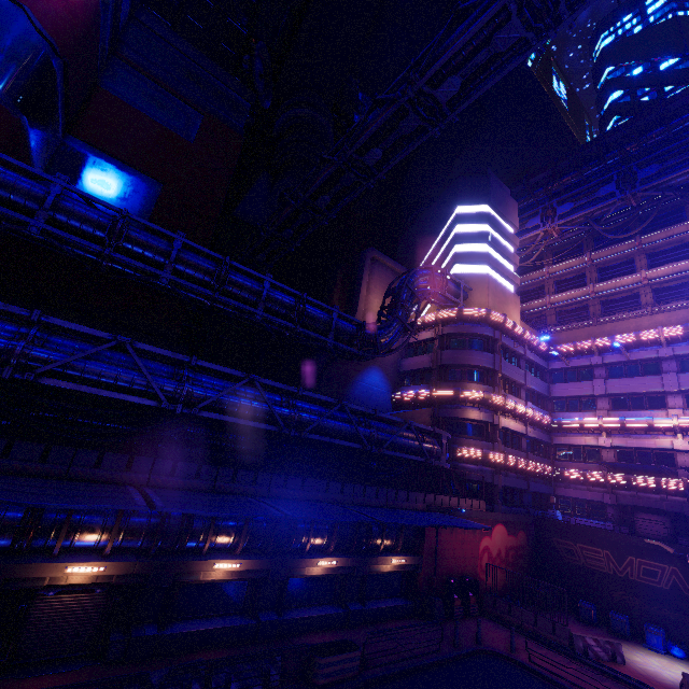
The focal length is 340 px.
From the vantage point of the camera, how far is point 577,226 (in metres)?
41.6

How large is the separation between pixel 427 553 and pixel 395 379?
16.9 meters

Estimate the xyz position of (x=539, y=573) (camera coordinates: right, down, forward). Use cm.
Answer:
(1577, 1846, 2780)

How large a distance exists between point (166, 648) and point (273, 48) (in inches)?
2521

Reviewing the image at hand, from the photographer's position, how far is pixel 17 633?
35.9 ft

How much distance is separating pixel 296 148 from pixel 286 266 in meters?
21.0

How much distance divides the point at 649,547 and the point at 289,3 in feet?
252

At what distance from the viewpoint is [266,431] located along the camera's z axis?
1739 centimetres

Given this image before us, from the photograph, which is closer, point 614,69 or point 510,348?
point 510,348

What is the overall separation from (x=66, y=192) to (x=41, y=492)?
917 inches

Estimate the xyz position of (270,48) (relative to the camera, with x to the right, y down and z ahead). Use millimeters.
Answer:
(-10369, -41550, 48438)

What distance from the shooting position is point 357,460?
1908 cm

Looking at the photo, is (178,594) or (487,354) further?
(487,354)

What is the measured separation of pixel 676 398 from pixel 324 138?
44.6m

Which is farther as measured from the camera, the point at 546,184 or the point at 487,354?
the point at 546,184

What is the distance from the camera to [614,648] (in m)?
18.3

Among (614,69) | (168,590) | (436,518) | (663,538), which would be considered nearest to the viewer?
(168,590)

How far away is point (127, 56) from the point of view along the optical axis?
2770 cm

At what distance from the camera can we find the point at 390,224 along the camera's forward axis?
60.7 meters

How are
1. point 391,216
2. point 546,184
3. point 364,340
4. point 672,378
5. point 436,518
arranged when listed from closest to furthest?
1. point 436,518
2. point 364,340
3. point 672,378
4. point 546,184
5. point 391,216

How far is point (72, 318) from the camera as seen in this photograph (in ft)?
71.5

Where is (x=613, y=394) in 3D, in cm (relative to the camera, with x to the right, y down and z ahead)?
(2471, 460, 3169)

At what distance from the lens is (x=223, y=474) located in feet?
49.3
